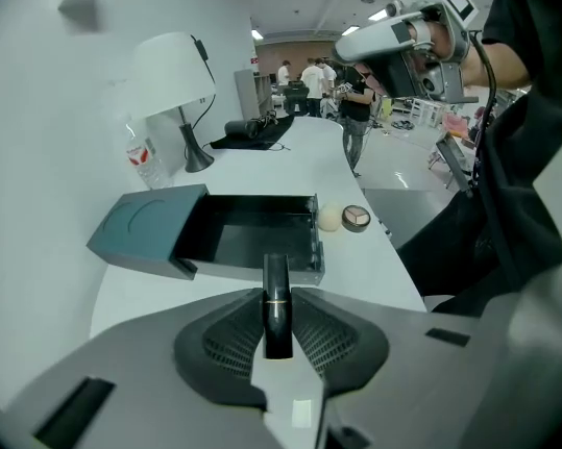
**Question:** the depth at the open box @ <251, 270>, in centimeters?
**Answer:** The camera is 18.4 cm from the open box @ <251, 270>.

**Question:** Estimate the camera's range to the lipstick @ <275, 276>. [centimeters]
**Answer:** 12.4 cm, roughly.

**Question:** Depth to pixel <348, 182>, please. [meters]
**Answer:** 0.338 m or so.

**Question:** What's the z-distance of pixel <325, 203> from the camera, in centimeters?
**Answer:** About 30.2 cm.

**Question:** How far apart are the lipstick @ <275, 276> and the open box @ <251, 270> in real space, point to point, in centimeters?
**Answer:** roughly 7.0 cm

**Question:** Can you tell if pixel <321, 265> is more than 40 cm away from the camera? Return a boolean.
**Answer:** False

